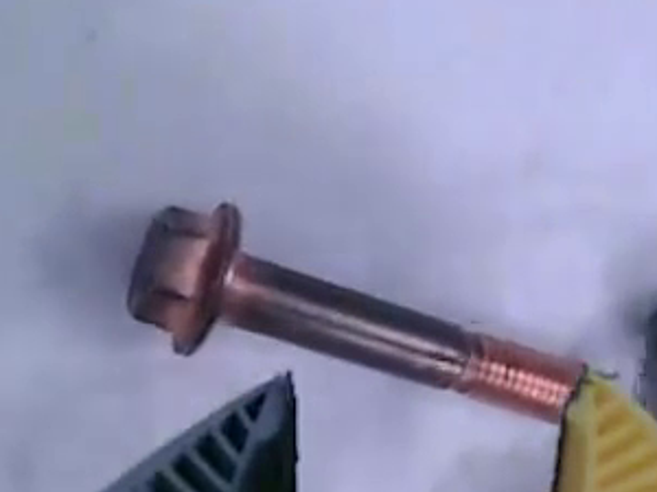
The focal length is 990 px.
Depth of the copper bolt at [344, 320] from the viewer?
roughly 12.6 cm
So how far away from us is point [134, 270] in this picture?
roughly 12.2 cm
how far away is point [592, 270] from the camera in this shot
roughly 13.7 cm
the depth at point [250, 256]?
roughly 12.5 cm
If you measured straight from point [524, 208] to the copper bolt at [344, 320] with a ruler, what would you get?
roughly 3.0 cm
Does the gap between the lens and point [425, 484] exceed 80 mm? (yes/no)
yes
